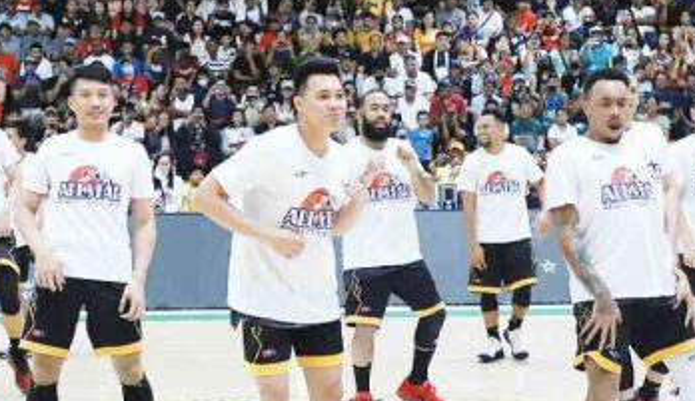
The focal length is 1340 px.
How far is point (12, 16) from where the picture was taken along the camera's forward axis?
784 inches

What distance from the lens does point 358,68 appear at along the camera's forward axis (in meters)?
18.3

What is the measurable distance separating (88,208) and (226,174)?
1105 millimetres

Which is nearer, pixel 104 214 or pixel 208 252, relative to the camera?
pixel 104 214

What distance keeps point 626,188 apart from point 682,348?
694 mm

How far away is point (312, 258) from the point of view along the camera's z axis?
15.9ft

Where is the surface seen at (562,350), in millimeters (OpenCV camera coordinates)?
(1618, 1132, 10180)

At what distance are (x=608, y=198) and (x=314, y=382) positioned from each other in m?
1.37

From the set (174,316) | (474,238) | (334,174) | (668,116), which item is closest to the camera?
(334,174)

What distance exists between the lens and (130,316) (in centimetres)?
543

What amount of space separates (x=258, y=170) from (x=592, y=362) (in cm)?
154

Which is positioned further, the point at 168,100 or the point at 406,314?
the point at 168,100

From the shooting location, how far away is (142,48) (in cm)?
1916

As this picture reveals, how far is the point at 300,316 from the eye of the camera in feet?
15.7

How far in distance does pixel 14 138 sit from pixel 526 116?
28.6ft

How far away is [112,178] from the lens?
224 inches

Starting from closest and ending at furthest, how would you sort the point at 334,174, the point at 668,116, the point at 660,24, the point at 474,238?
the point at 334,174
the point at 474,238
the point at 668,116
the point at 660,24

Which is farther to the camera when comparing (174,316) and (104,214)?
(174,316)

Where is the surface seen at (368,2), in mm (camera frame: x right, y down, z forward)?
(308, -2960, 20337)

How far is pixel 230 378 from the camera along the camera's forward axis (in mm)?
8904

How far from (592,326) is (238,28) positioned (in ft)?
47.5

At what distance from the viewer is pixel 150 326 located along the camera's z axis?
12015 millimetres

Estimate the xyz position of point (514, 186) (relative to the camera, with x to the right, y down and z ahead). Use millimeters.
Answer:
(1165, -95, 9487)
